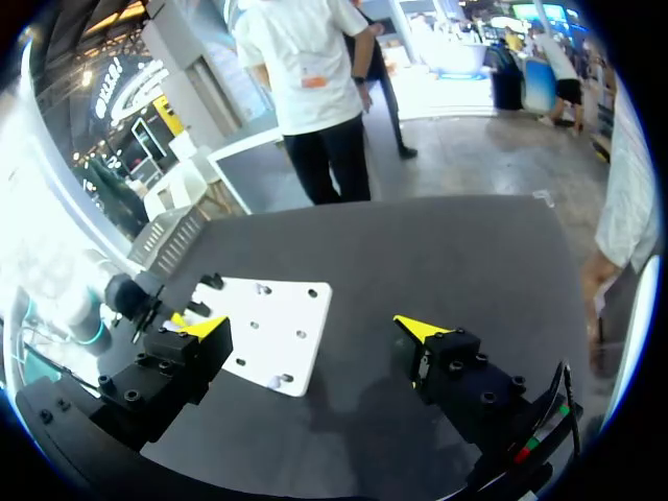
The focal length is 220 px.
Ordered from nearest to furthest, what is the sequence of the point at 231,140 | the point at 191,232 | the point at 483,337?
the point at 483,337
the point at 191,232
the point at 231,140

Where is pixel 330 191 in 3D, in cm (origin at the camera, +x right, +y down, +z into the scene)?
(4.4, -25.0, 104.4)

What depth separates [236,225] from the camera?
1.712ft

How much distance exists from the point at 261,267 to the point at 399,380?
0.292 m

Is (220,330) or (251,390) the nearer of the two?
(220,330)

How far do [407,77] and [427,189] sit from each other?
7.018 ft

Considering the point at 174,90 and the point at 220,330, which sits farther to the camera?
the point at 174,90

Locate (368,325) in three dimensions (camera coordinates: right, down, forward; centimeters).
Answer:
(5.8, 9.9, 25.1)

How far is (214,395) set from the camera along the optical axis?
247mm

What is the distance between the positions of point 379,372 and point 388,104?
1.902 m

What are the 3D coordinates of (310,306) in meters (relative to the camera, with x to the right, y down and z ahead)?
(-0.014, 0.086, 0.294)

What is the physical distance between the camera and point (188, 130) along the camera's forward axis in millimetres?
2400

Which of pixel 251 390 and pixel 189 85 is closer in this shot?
pixel 251 390

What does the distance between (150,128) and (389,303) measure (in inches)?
195.32

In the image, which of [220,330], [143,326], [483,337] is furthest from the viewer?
[143,326]

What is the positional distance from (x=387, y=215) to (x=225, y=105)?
3.341m

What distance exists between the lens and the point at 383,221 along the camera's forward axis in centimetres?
35.1

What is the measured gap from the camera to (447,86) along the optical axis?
6.623 feet

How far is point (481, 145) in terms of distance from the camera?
143.4 cm

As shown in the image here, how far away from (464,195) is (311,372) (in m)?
0.358

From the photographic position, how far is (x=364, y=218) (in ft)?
1.219

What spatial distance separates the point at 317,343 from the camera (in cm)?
25.7

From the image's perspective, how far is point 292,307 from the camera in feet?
0.994
